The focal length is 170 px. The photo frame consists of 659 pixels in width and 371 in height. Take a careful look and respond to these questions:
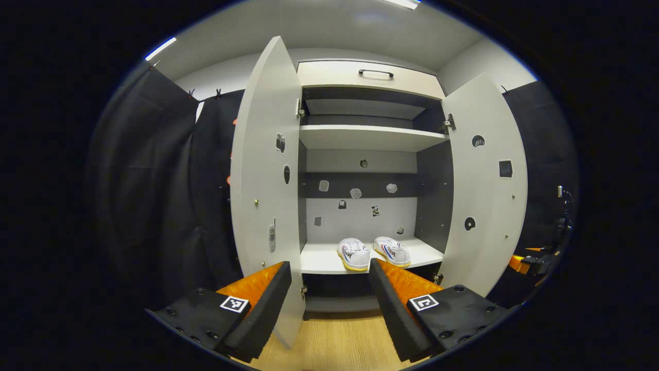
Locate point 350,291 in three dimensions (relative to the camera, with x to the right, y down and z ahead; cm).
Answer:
(9.2, 49.6, 55.6)

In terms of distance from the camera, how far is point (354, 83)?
41.0cm

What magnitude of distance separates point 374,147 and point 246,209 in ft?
1.916

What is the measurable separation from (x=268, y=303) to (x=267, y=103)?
273 millimetres

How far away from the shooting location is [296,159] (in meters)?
0.412

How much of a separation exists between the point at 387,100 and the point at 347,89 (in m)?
0.161

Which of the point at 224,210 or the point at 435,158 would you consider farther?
the point at 224,210

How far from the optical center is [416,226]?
65.6 centimetres

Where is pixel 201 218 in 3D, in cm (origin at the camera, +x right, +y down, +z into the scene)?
(-75.1, 20.7, 74.5)

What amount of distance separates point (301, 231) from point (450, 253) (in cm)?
52.2

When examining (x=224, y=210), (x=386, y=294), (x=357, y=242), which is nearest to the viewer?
(x=386, y=294)

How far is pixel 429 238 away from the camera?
1.781ft

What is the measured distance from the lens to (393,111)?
585mm

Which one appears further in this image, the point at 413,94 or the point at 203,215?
the point at 203,215

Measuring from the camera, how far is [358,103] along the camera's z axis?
1.765 feet

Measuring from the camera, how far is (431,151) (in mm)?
542

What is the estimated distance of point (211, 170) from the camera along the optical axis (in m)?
0.809
